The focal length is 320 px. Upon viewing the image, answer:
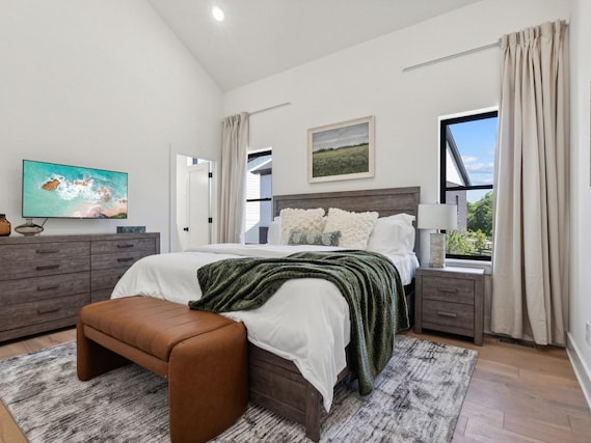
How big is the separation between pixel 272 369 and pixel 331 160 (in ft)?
9.28

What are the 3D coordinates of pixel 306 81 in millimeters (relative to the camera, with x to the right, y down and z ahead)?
(150, -1840, 4189)

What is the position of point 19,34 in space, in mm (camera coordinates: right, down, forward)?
(-2618, -1773, 3059)

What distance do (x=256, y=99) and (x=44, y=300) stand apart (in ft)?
11.5

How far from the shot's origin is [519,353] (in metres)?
2.48

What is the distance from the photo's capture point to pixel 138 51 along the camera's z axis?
4.01m

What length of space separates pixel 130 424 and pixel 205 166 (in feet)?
13.6

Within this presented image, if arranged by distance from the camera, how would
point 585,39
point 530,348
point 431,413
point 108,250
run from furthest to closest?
point 108,250, point 530,348, point 585,39, point 431,413

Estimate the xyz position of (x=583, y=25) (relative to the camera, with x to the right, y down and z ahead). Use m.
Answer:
(1.91, -1.31, 2.10)

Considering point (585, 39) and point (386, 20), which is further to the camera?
point (386, 20)

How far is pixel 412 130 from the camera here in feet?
11.1

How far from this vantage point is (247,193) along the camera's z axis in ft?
16.2

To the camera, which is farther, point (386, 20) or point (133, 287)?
point (386, 20)

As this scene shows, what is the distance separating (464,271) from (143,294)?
2.60m

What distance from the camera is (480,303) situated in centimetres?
259

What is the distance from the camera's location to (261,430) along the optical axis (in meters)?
1.55

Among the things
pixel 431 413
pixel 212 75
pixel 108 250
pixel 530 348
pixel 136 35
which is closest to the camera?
pixel 431 413

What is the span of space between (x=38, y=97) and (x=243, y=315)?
320 centimetres

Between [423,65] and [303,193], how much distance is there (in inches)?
77.1

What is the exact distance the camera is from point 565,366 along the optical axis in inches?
87.9

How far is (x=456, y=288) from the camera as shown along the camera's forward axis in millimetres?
2694

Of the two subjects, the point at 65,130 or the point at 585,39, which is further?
the point at 65,130

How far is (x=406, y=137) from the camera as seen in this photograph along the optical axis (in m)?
3.41
